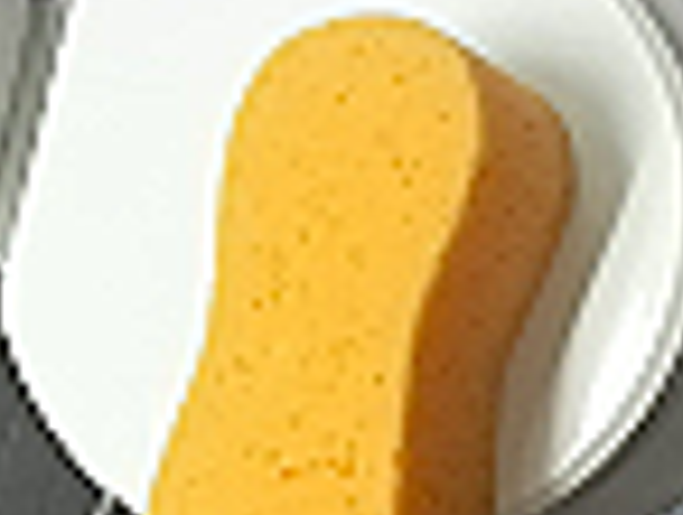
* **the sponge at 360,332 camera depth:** 0.26 metres
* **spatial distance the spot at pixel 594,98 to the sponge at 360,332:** 0.12 metres
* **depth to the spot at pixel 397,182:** 0.26 metres
